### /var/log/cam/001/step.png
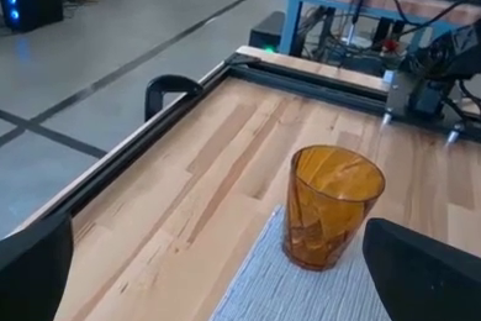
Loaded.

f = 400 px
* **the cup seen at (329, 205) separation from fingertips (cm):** 29.3
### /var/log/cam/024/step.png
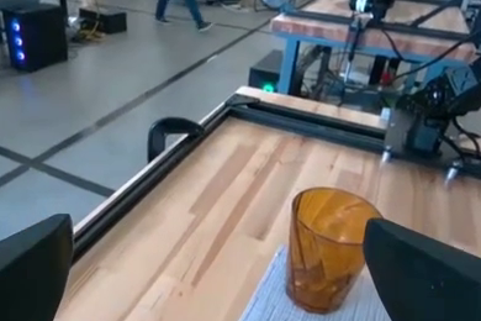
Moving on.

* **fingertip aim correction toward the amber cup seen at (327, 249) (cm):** 12.0 to the right, 14.8 down
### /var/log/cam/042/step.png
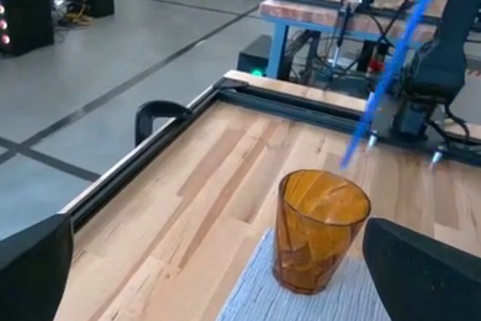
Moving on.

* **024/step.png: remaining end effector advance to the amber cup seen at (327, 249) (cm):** 23.7
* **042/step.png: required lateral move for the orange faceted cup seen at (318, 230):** right
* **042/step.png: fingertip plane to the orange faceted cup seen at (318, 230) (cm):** 24.0
